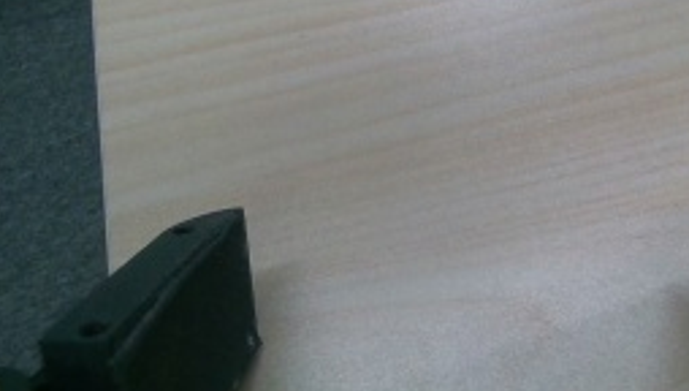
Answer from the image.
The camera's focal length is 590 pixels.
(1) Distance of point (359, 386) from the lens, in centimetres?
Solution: 9.8 centimetres.
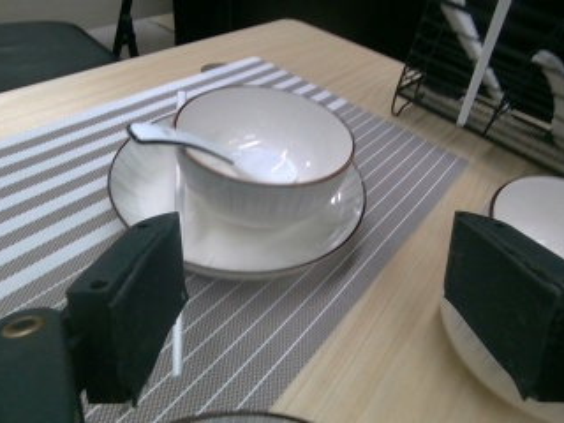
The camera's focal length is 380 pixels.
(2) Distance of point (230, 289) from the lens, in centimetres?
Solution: 24.2 centimetres.
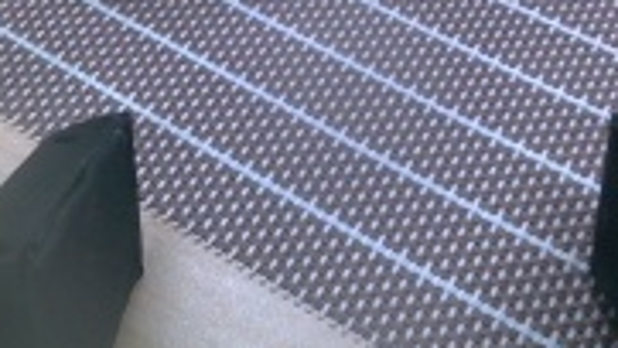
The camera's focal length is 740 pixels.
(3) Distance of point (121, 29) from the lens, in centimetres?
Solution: 12.6 centimetres.
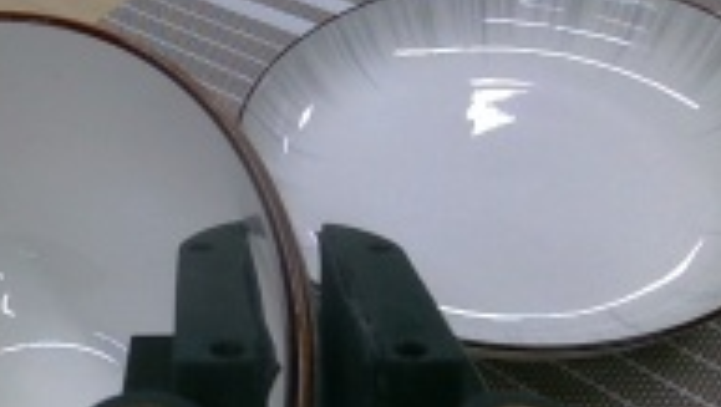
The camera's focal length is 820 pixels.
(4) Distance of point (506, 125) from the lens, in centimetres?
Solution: 31.8 centimetres.
